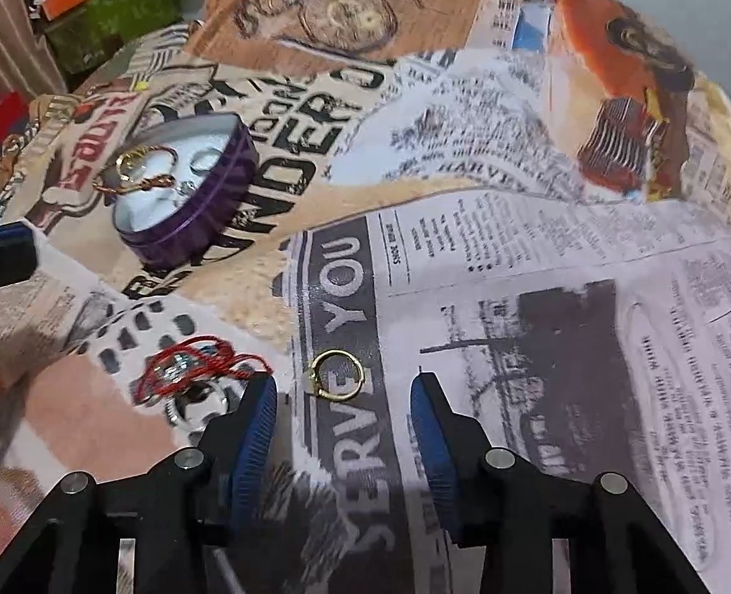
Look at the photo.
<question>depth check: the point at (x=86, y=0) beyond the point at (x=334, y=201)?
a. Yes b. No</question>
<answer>a</answer>
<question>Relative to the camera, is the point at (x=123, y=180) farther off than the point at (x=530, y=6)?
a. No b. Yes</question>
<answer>a</answer>
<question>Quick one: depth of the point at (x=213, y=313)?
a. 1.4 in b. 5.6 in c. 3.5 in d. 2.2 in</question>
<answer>b</answer>
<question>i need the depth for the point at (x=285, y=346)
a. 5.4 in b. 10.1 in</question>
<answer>a</answer>
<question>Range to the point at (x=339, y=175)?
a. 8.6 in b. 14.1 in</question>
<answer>a</answer>
